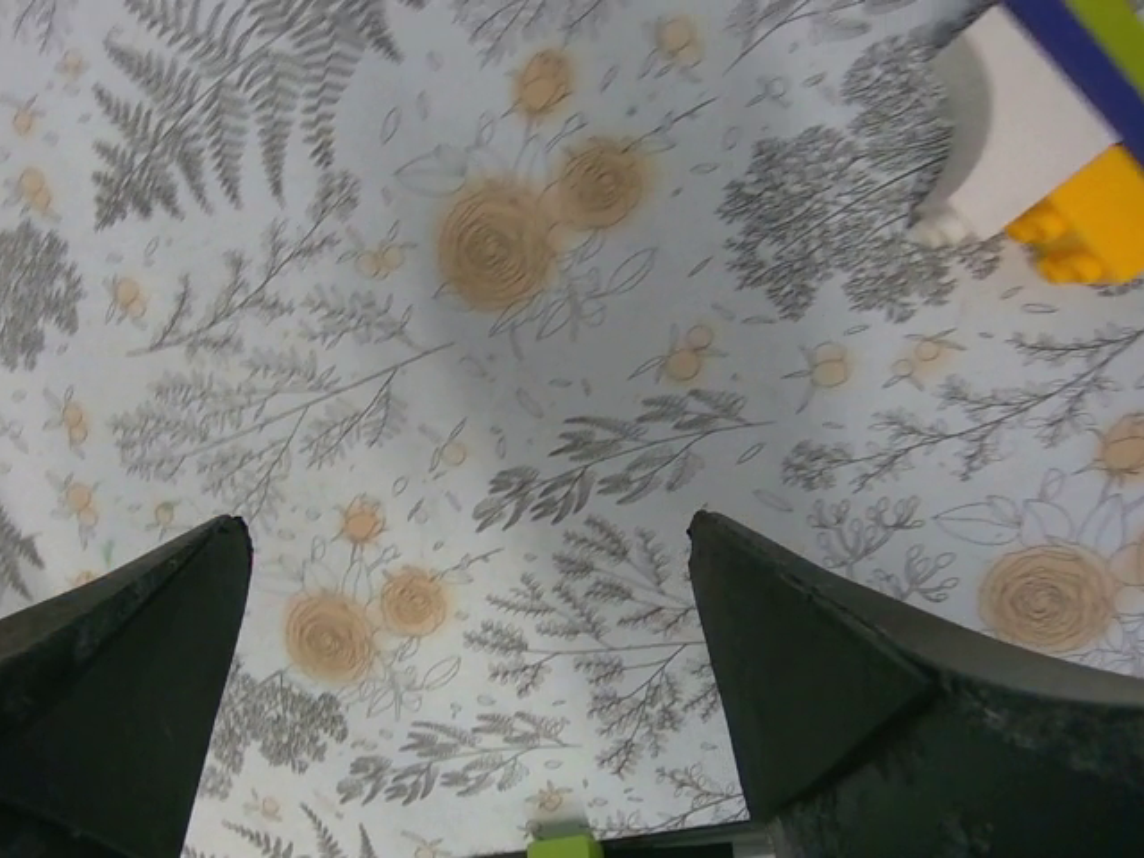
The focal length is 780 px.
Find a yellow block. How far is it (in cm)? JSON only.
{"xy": [1103, 227], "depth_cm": 20.5}
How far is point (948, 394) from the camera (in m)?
0.250
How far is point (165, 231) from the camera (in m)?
0.304
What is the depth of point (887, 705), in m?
0.079
